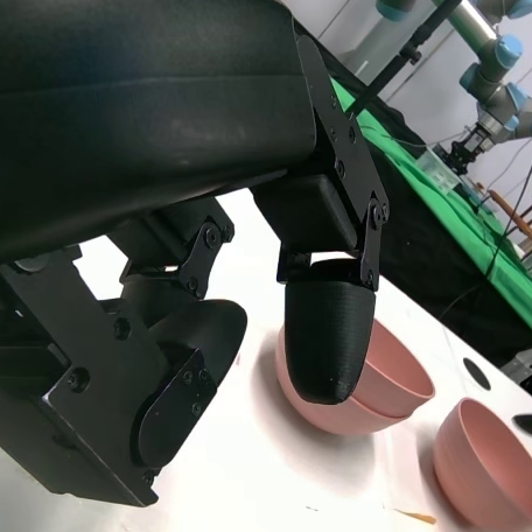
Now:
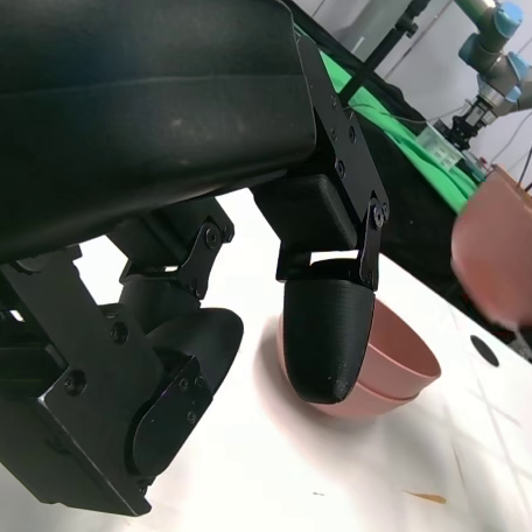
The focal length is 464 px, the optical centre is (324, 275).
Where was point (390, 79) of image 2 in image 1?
[391, 103]
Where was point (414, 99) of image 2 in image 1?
[415, 123]
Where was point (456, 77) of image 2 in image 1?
[457, 104]
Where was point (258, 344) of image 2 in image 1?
[256, 357]
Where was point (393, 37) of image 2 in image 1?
[397, 64]
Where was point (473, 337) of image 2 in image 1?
[465, 360]
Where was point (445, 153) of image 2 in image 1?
[443, 177]
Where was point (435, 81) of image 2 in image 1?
[436, 106]
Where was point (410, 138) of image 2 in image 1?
[409, 161]
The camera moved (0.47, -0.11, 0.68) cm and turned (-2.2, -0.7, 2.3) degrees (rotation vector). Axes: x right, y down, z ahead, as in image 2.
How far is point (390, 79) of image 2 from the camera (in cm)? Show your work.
Match in image 1: (391, 103)
Lens distortion: small
Corrected for the turn = (391, 103) rotated by (2.2, 0.7, -2.3) degrees = (390, 79)
Disparity in x = 390 - 390 = 0 px, too small to triangulate
Depth by eye ≈ 196.8 cm
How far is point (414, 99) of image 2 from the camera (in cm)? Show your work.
Match in image 1: (415, 123)
Lens distortion: small
Corrected for the turn = (415, 123) rotated by (2.2, 0.7, -2.3) degrees = (416, 99)
Disparity in x = 416 - 414 = 2 px, too small to triangulate
Depth by eye ≈ 200.0 cm
